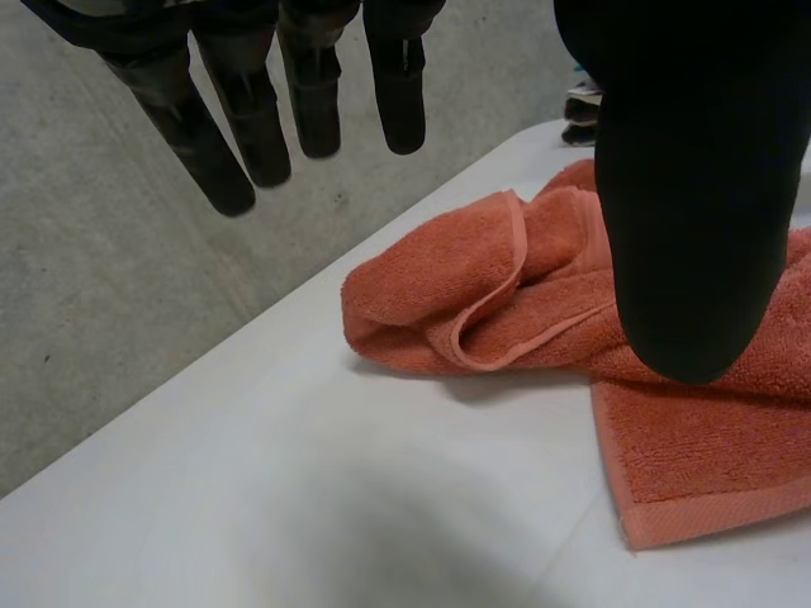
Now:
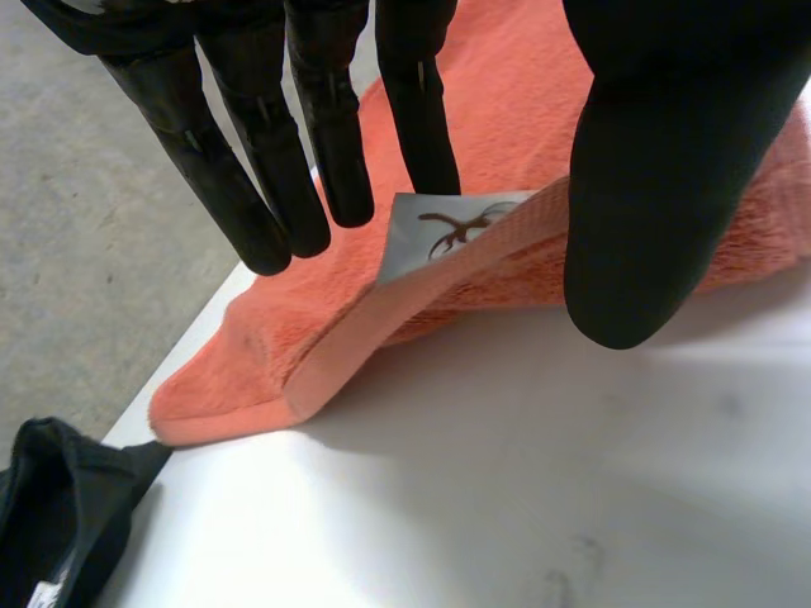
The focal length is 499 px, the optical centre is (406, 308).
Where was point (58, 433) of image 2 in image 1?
out of view
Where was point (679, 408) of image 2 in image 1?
out of view
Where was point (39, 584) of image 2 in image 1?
out of view
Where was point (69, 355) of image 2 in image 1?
out of view
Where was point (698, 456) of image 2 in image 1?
out of view
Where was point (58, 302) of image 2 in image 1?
out of view
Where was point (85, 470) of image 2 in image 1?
out of view
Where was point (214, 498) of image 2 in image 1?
out of view
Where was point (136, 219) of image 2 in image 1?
[97, 305]
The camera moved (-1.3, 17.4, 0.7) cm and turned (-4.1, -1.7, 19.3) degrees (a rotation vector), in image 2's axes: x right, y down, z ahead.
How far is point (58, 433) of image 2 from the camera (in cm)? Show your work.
Match in image 1: out of view, so can't triangulate
Depth ≈ 24.0 cm
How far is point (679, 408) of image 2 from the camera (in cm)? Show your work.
Match in image 1: out of view, so can't triangulate
Depth ≈ 11.1 cm
